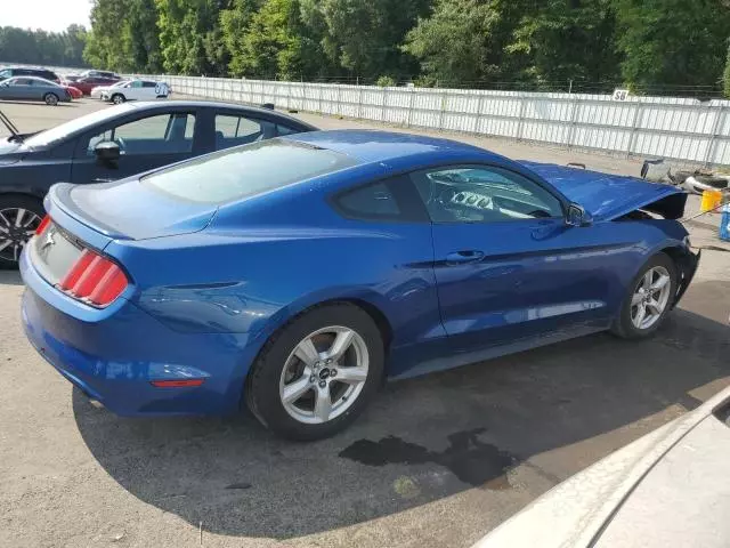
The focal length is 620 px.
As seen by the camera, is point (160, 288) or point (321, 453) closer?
point (160, 288)

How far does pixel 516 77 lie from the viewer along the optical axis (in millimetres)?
35906

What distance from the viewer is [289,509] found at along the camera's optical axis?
263 cm

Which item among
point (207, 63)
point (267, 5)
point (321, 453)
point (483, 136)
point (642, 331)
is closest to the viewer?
point (321, 453)

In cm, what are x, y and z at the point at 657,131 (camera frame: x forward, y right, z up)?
(1742, 822, 399)

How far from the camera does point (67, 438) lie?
302 centimetres

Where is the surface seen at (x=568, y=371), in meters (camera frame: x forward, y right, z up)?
(4.17, 1.37, -0.66)

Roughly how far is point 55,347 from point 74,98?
3949 cm

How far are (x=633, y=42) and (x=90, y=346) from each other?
3036cm

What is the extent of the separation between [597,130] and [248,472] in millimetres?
18957

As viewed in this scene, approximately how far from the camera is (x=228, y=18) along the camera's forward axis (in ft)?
205

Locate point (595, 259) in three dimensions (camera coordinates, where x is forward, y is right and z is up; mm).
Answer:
(4086, 1523, 94)

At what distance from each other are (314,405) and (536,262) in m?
1.59

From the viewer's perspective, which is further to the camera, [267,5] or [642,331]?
[267,5]

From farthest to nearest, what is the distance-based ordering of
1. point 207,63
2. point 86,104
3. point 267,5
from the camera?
point 207,63 > point 267,5 > point 86,104

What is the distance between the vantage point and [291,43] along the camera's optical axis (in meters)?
52.1

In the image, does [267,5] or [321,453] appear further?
[267,5]

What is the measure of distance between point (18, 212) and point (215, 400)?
369cm

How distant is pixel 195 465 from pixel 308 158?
1.72 metres

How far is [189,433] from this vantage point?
314cm

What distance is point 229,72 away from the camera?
66.1 meters

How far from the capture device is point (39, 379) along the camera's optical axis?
11.8 feet

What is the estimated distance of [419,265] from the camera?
126 inches
